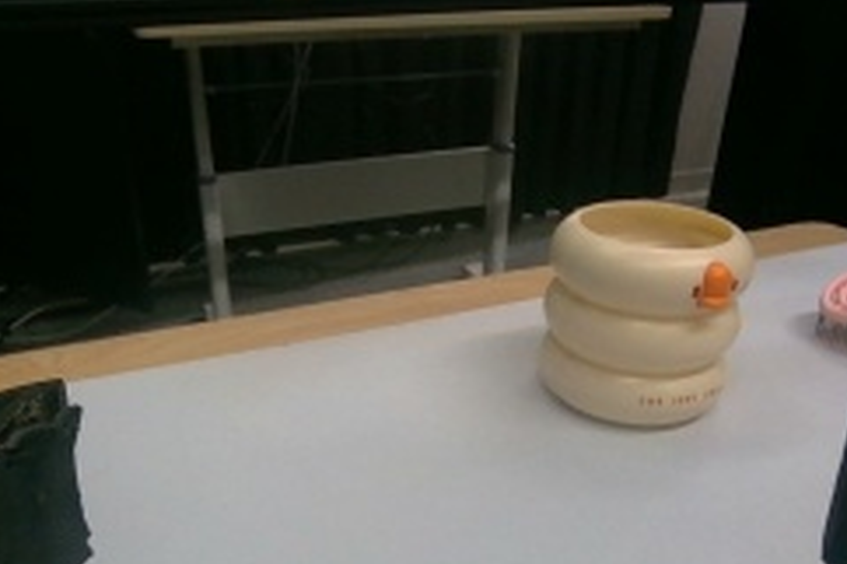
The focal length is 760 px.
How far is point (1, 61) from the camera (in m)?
1.617
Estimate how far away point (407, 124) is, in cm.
208.3
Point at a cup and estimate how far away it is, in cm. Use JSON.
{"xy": [652, 257], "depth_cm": 36.4}
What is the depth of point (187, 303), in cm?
205.2
